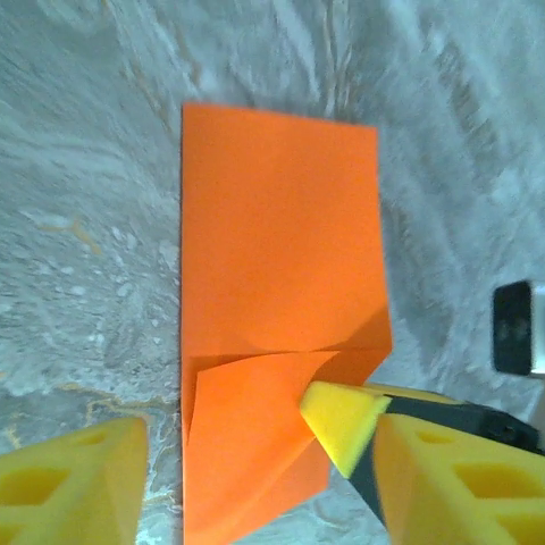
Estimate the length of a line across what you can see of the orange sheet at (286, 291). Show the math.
Actual size ~ 18.9 cm
Opposite edges: (286, 116), (286, 509)
Size in pixels = 509 - 116 = 393 px
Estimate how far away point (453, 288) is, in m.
0.311
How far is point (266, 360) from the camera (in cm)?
19.0
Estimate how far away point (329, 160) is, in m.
0.202
